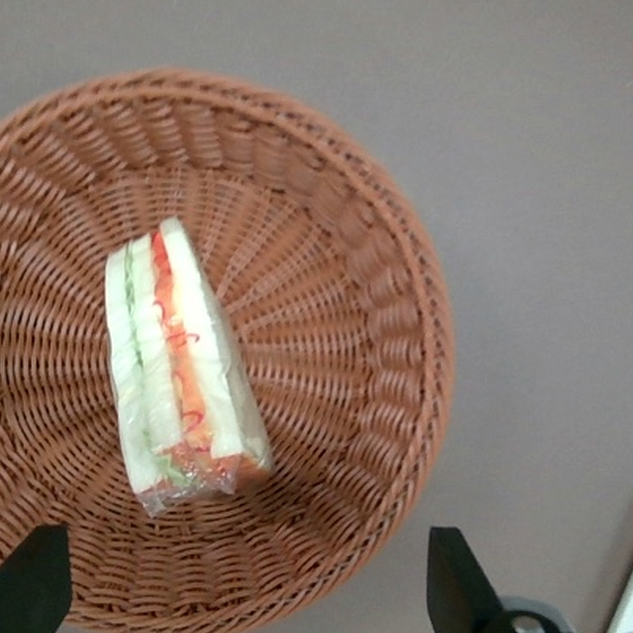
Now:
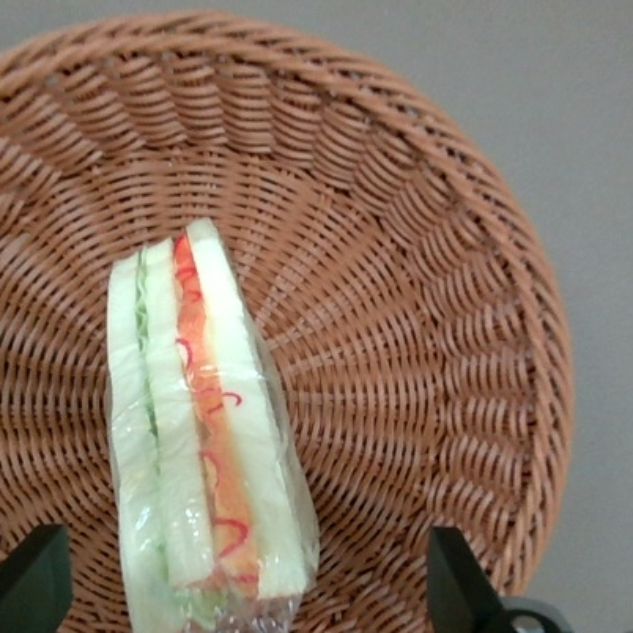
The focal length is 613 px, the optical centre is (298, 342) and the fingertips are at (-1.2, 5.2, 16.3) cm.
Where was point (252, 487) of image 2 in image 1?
[206, 390]
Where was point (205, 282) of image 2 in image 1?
[173, 262]
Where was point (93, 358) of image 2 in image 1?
[97, 328]
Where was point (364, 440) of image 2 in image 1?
[306, 379]
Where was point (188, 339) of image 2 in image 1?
[161, 300]
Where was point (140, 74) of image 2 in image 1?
[119, 116]
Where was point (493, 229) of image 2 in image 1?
[382, 210]
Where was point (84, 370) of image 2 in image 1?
[91, 338]
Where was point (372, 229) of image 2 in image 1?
[302, 218]
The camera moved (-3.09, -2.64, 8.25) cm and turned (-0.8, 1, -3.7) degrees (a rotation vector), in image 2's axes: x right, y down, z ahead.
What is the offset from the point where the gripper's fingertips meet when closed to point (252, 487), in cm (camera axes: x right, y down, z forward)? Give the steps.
Match in image 1: (206, 390)
Lens distortion: small
Corrected for the turn = (206, 390) rotated by (0.8, -1, 3.7) degrees = (192, 375)
Disparity in y = 375 − 487 = -112 px
Pixels from centre = 375 − 342 = 33 px
Depth = (focal length × move down − pixels from centre × move ahead) ÷ disparity = (613 × (-2.64) − 33 × 8.25) ÷ (-112) = (-1618.32 − 272.25) ÷ (-112) = -1890.57 ÷ (-112) = 16.9 cm
Right of the camera = (x − centre x) × depth ÷ focal length = (252 − 298) × 16.9 ÷ 613 = -1.3 cm
Down from the camera = (y − centre y) × depth ÷ focal length = (487 − 342) × 16.9 ÷ 613 = 4.0 cm
Offset = (right, down, depth) − fingertips = (-1.3, 4.0, 16.9) − (-1.2, 5.2, 16.3) = (-0.1, -1.2, 0.6) cm
If I closed now, would that point be between the fingertips? maybe
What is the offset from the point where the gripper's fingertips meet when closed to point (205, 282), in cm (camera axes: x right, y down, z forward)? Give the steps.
Match in image 1: (173, 262)
Lens distortion: small
Corrected for the turn = (173, 262) rotated by (0.8, -1, 3.7) degrees = (167, 245)
Disparity in x = 167 − 205 = -38 px
Pixels from centre = 167 − 298 = -131 px
Depth = (focal length × move right − pixels from centre × move ahead) ÷ disparity = (613 × (-3.09) − (-131) × 8.25) ÷ (-38) = (-1894.17 − (-1080.75)) ÷ (-38) = -813.42 ÷ (-38) = 21.4 cm
Right of the camera = (x − centre x) × depth ÷ focal length = (205 − 298) × 21.4 ÷ 613 = -3.2 cm
Down from the camera = (y − centre y) × depth ÷ focal length = (282 − 342) × 21.4 ÷ 613 = -2.1 cm
Offset = (right, down, depth) − fingertips = (-3.2, -2.1, 21.4) − (-1.2, 5.2, 16.3) = (-2.0, -7.3, 5.1) cm
If I closed now, would that point be between the fingertips? no
